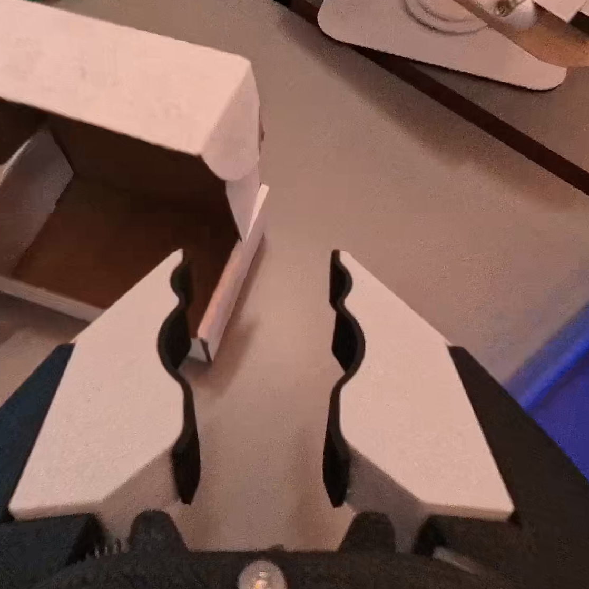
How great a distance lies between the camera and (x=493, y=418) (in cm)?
7.9

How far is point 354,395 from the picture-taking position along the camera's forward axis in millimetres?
81

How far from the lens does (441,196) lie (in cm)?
33.4

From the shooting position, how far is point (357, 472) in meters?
0.07

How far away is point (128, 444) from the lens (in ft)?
0.23

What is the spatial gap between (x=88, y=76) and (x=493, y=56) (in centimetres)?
37.9

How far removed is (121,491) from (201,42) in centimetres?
41.1

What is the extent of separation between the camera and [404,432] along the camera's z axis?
0.07 meters

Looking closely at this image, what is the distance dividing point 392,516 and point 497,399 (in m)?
0.03

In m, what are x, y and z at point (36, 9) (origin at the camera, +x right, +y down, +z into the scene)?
(-0.102, -0.112, 0.158)

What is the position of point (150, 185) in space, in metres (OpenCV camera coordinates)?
(-0.102, -0.076, 0.287)

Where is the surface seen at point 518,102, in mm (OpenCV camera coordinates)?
(189, -165, 380)

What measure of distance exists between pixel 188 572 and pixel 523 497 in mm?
50

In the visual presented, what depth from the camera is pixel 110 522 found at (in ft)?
0.20

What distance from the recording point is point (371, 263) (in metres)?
0.30

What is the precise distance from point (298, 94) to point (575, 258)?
0.25 meters

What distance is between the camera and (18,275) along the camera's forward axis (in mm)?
273
